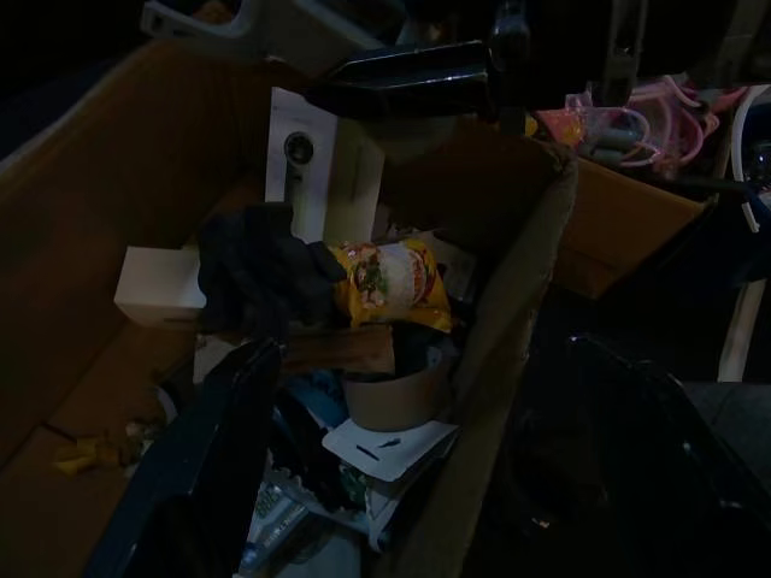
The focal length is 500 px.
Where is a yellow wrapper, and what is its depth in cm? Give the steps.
Pixel: (394, 282)
Opposite edges: (387, 244), (394, 320)
Size in pixels = sqrt((394 - 387)^2 + (320 - 244)^2) = 76 px
True size: about 5.4 cm
Depth = focal length * true size / size in pixels = 500 * 5.4 / 76 = 35.5 cm
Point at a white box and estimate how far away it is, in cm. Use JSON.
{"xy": [159, 294], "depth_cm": 35.2}
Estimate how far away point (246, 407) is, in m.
0.09
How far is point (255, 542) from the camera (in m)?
0.32
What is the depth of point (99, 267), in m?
0.35
